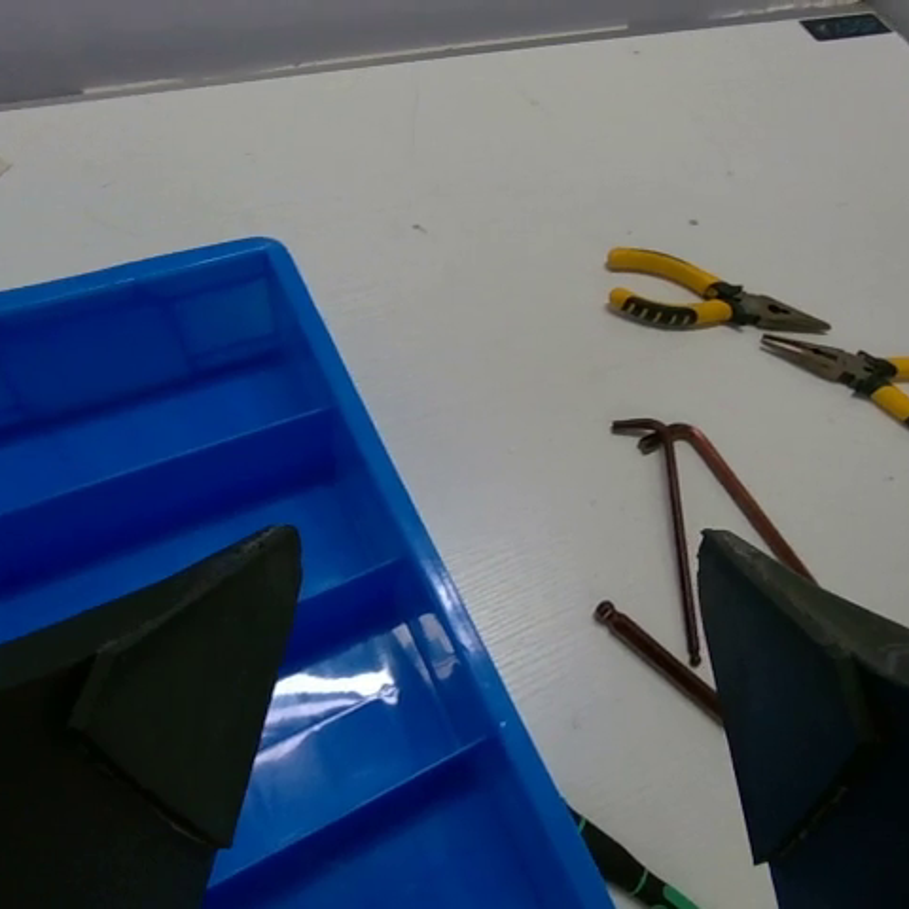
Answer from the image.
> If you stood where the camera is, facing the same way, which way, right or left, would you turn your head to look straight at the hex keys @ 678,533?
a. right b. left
a
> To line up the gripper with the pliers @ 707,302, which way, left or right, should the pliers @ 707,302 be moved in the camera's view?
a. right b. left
b
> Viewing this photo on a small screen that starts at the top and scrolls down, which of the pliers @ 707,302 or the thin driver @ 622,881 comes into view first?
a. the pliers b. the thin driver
a
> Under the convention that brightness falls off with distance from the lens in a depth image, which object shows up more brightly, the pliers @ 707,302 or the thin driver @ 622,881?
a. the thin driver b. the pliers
a
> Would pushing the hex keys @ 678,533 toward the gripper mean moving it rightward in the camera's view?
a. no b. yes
a
